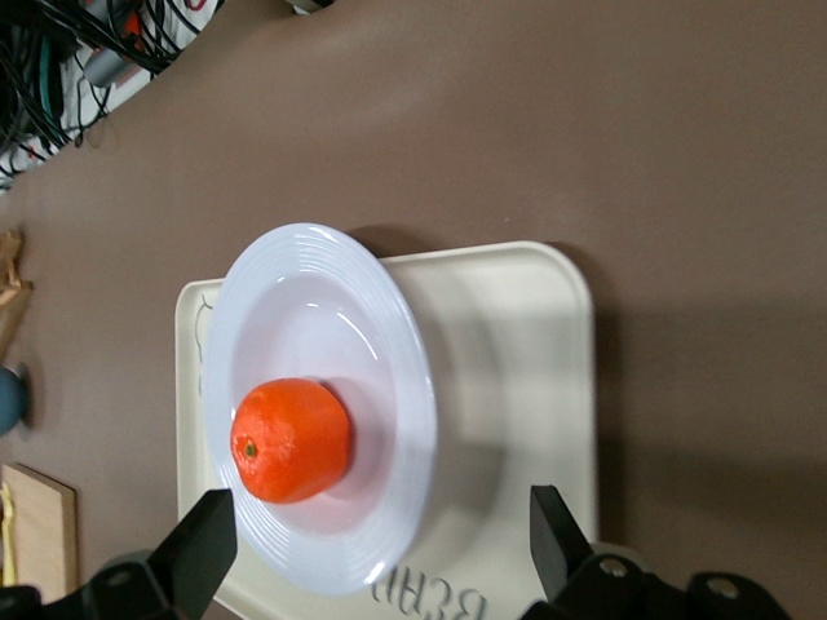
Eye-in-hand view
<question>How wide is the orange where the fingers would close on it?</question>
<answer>About 6.9 centimeters.</answer>
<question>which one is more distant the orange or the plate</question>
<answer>The plate.</answer>
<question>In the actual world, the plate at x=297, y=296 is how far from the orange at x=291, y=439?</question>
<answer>About 9.9 centimeters.</answer>
